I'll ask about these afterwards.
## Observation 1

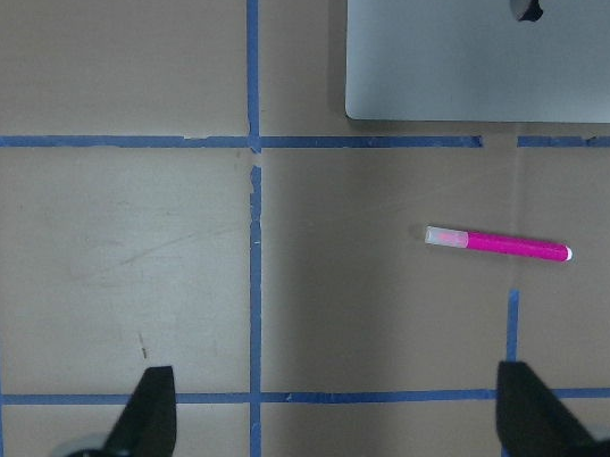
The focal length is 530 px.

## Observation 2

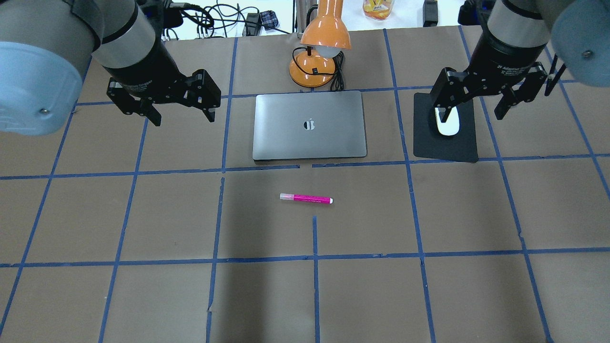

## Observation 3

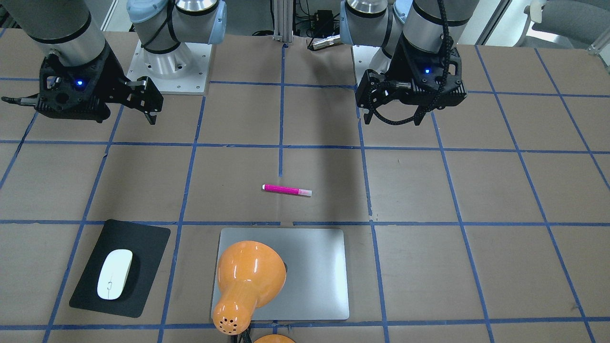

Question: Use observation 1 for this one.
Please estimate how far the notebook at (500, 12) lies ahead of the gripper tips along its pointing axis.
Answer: 31.9 cm more.

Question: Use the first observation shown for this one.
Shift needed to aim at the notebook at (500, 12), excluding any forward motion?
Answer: 16.6 cm to the right and 17.3 cm up, then it's aligned.

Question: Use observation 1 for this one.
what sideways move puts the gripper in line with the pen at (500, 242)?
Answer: 17.4 cm to the right, more or less.

